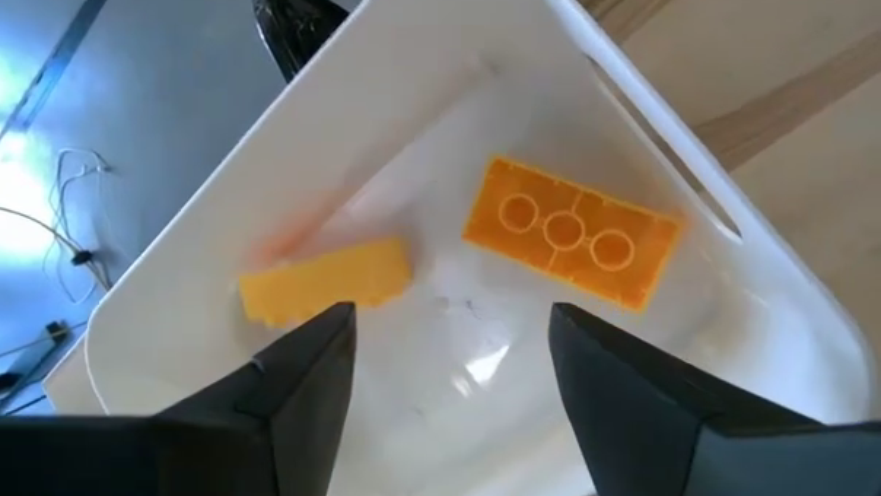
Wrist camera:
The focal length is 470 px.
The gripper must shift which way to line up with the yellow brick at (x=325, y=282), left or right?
left
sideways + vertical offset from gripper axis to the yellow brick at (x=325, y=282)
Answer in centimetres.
left by 5 centimetres and down by 2 centimetres
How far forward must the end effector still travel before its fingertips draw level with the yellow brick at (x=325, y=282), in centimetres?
7 centimetres
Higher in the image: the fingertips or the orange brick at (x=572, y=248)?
the orange brick at (x=572, y=248)
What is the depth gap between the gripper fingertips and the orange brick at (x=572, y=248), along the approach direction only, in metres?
0.05 metres
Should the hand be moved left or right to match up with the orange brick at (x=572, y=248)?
right
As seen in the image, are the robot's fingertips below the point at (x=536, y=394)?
no
